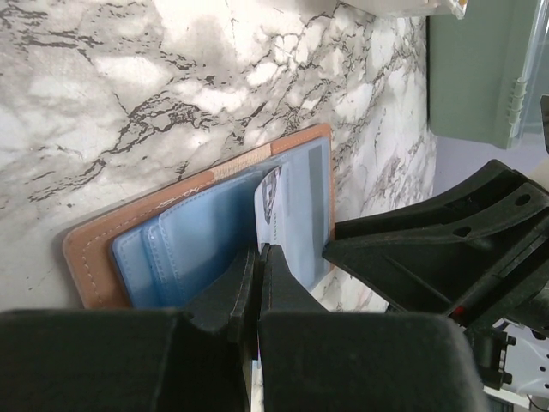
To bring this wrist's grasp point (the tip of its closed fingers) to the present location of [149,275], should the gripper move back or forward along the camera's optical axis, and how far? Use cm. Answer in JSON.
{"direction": "back", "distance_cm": 3.9}

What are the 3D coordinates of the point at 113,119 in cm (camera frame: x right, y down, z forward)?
(-4.7, -2.6, 9.6)

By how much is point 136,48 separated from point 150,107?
0.056 feet

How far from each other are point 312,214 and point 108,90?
0.13 meters

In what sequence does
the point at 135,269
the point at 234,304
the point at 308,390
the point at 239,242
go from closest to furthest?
the point at 308,390
the point at 234,304
the point at 135,269
the point at 239,242

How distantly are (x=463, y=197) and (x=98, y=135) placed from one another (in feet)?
0.68

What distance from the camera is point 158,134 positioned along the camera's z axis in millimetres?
110

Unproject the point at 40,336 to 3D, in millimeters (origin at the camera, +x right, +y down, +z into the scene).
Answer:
(-23, 12, 32)

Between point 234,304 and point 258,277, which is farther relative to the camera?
point 258,277

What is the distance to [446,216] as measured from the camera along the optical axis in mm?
219

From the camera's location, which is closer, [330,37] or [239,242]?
[239,242]

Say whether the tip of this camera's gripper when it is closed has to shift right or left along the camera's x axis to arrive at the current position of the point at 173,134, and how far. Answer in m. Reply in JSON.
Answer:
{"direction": "left", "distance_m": 0.029}

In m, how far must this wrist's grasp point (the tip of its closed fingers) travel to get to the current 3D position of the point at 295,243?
0.04

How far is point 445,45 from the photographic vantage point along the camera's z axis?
41.8cm

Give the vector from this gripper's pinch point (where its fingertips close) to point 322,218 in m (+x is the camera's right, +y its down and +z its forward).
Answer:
(0.035, -0.014, 0.062)

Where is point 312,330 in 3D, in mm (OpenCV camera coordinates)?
(3, 12, 33)

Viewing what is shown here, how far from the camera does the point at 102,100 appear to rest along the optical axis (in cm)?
9.3

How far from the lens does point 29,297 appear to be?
8.5 centimetres

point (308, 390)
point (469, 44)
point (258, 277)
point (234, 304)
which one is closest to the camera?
point (308, 390)

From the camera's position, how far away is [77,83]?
87 mm

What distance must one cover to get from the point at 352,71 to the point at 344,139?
0.05m

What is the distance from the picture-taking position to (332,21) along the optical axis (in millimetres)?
201

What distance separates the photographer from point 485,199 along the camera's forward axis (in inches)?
8.32

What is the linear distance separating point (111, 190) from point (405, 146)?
38.6 centimetres

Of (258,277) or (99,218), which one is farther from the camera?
(258,277)

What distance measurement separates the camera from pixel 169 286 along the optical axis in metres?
0.12

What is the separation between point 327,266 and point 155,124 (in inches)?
6.16
